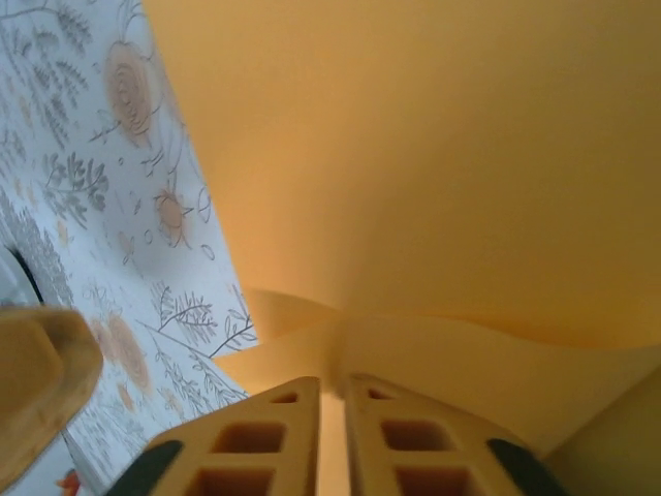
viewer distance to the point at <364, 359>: 0.085 m
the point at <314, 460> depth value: 0.067 m
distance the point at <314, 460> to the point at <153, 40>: 0.104 m
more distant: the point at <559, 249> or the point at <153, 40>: The point at <153, 40>
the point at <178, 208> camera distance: 0.123 m
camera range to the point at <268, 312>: 0.107 m
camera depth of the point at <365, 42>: 0.063 m
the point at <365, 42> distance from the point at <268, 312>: 0.069 m
